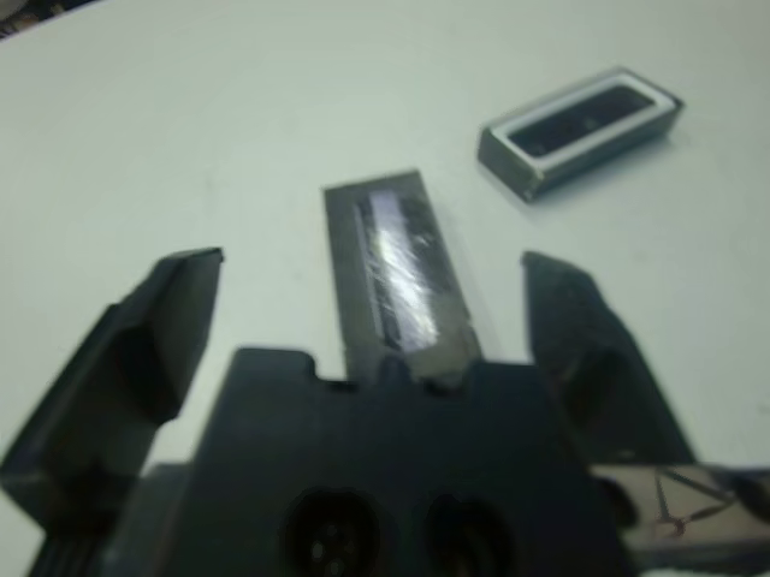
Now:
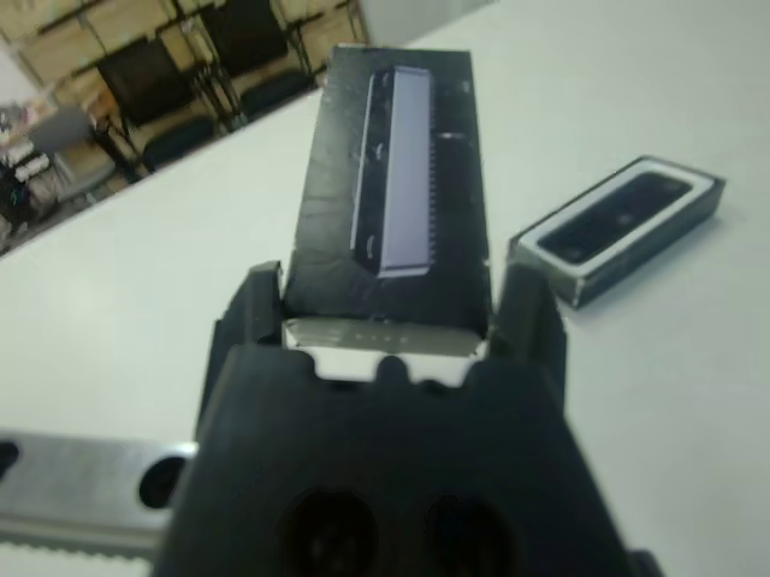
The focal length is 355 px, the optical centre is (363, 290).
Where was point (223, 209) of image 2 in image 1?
[166, 55]
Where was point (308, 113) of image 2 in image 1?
out of view
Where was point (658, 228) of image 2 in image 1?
[617, 137]
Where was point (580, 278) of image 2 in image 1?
[540, 173]
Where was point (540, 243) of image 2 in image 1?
[510, 137]
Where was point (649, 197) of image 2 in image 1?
[615, 107]
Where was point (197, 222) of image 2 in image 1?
[135, 67]
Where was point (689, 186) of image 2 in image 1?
[653, 103]
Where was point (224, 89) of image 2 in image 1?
out of view
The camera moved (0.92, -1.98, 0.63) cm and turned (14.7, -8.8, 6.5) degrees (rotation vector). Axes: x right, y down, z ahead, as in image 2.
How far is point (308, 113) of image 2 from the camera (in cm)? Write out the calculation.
In image 1: out of view, so can't triangulate
Estimated depth ≈ 56.5 cm
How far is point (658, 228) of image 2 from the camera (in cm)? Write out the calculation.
In image 1: (617, 137)
Lens distortion: small
Corrected for the turn = (617, 137) rotated by (-14.7, 8.8, -6.5) degrees = (666, 193)
Disparity in y = 193 - 228 = -35 px
Pixels from centre = 193 - 290 = -97 px
Depth = (focal length × move down - pixels from centre × move ahead) / disparity = (355 × (-1.98) - (-97) × 0.63) / (-35) = (-702.9 - (-61.11)) / (-35) = -641.79 / (-35) = 18.3 cm
